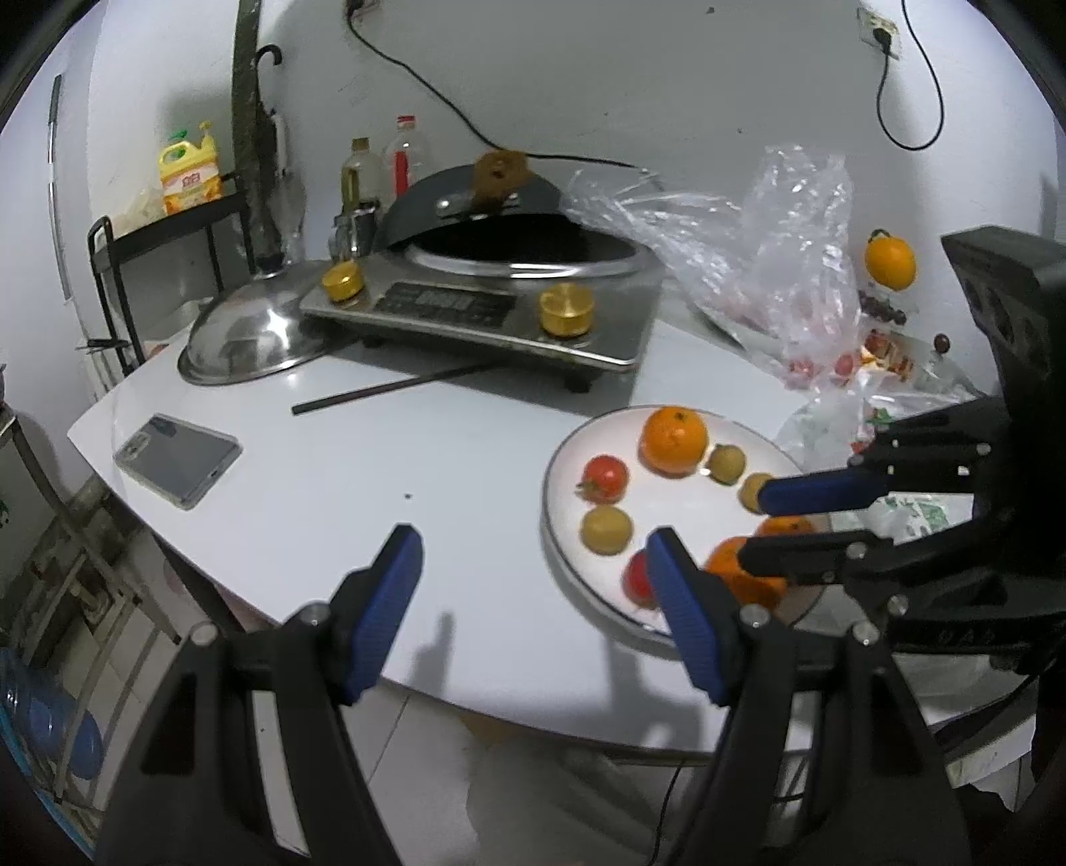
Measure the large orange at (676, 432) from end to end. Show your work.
Physical size ≈ 4.4 cm
Endpoints: (663, 474), (685, 408)
Size in the image = sqrt((685 - 663)^2 + (474 - 408)^2) = 70 px
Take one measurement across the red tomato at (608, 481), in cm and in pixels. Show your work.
Physical size ≈ 2.7 cm
Endpoints: (583, 472), (626, 488)
Size in the image = sqrt((626 - 583)^2 + (488 - 472)^2) = 46 px
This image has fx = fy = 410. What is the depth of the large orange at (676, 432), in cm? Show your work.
Depth = focal length * physical size / size in the image = 410 * 4.4 / 70 = 25.8 cm
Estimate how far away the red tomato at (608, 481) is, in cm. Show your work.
Depth = focal length * physical size / size in the image = 410 * 2.7 / 46 = 24.1 cm
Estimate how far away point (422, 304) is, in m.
0.324
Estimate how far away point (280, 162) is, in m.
0.656
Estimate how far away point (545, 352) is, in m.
0.284
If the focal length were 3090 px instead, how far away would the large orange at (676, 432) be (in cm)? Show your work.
Depth = focal length * physical size / size in the image = 3090 * 4.4 / 70 = 194.2 cm
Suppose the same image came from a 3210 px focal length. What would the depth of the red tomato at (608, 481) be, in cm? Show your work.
Depth = focal length * physical size / size in the image = 3210 * 2.7 / 46 = 188.4 cm
